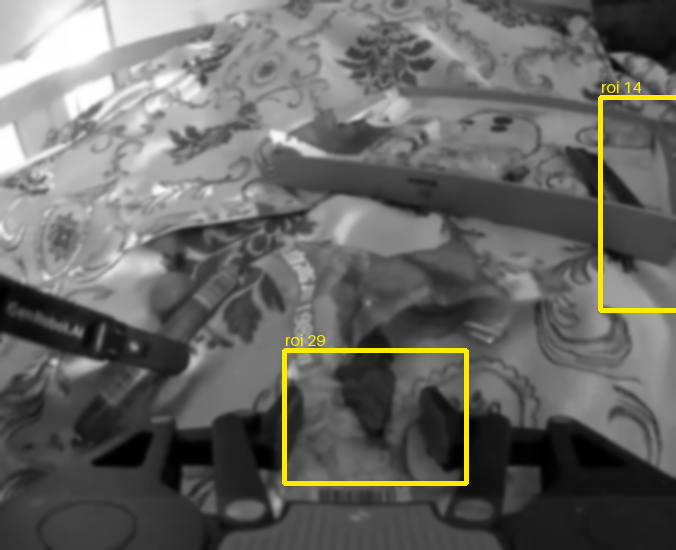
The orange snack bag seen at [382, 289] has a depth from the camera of fifteen centimetres.
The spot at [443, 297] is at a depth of fifteen centimetres.
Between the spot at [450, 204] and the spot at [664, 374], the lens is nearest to the spot at [664, 374].
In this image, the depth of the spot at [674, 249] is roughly nineteen centimetres.
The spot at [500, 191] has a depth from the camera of twenty-four centimetres.
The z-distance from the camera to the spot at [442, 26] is fifty-four centimetres.
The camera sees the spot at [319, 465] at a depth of thirteen centimetres.
